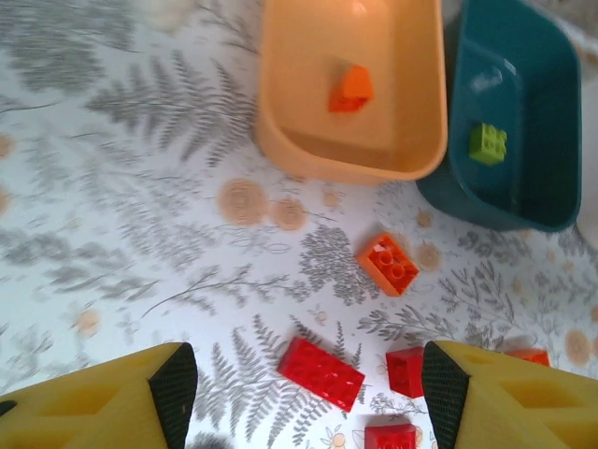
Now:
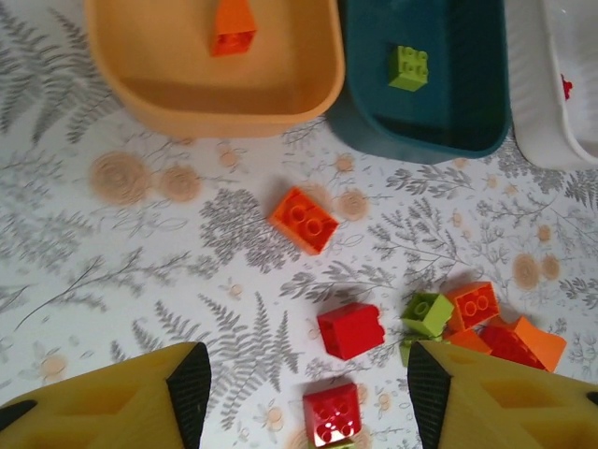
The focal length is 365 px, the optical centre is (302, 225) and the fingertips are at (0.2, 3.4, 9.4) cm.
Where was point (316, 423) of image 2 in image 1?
out of view
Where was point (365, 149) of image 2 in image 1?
[445, 208]
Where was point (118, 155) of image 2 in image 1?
[244, 182]
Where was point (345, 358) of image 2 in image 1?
[411, 396]
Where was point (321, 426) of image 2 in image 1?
out of view
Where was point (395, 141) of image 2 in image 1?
[474, 203]
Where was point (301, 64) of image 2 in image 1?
[402, 129]
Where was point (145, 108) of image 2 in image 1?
[281, 142]
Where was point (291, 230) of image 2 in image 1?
[378, 271]
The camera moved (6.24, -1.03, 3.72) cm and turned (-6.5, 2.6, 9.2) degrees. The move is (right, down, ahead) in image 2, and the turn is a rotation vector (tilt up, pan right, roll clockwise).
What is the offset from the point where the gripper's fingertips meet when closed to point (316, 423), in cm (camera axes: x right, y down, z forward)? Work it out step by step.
Match in image 1: out of view, so can't triangulate
Depth by eye ≈ 26.7 cm
Right of the camera = (x - centre x) × depth / focal length = (316 - 302) × 26.7 / 365 = 1.0 cm
Down from the camera = (y - centre y) × depth / focal length = (423 - 225) × 26.7 / 365 = 14.5 cm
Offset = (right, down, depth) - fingertips = (1.0, 14.5, 26.7) - (0.2, 3.4, 9.4) = (0.8, 11.1, 17.3) cm
Is that point where the fingertips would close? no
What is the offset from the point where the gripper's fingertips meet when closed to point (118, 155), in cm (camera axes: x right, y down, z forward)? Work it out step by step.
Match in image 1: (244, 182)
Lens distortion: small
Corrected for the turn = (244, 182) rotated by (6.5, -2.6, -9.2) degrees = (216, 150)
Shift in x = 216 - 118 = 98 px
Pixels from centre = 216 - 302 = -86 px
Depth = (focal length × move right - pixels from centre × move ahead) / shift = (365 × 6.24 - (-86) × 3.72) / 98 = (2277.6 - (-319.92)) / 98 = 2597.52 / 98 = 26.5 cm
Right of the camera = (x - centre x) × depth / focal length = (118 - 302) × 26.5 / 365 = -13.4 cm
Down from the camera = (y - centre y) × depth / focal length = (155 - 225) × 26.5 / 365 = -5.1 cm
Offset = (right, down, depth) - fingertips = (-13.4, -5.1, 26.5) - (0.2, 3.4, 9.4) = (-13.6, -8.5, 17.1) cm
Is that point where the fingertips would close? no
